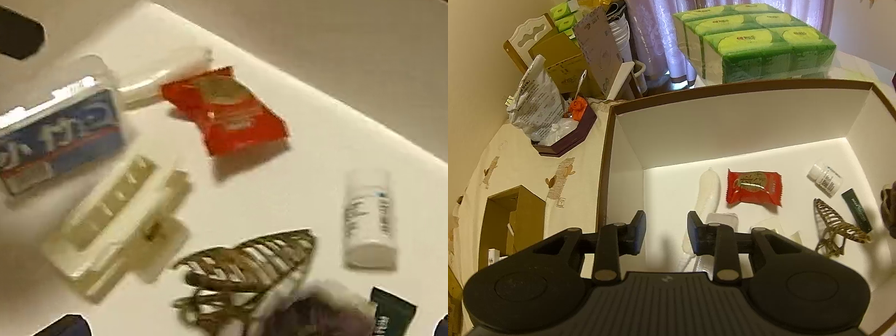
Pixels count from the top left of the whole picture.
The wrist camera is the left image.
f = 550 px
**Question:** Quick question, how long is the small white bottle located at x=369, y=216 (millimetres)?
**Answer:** Approximately 51 millimetres.

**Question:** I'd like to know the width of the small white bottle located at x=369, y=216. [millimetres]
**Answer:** Approximately 26 millimetres.

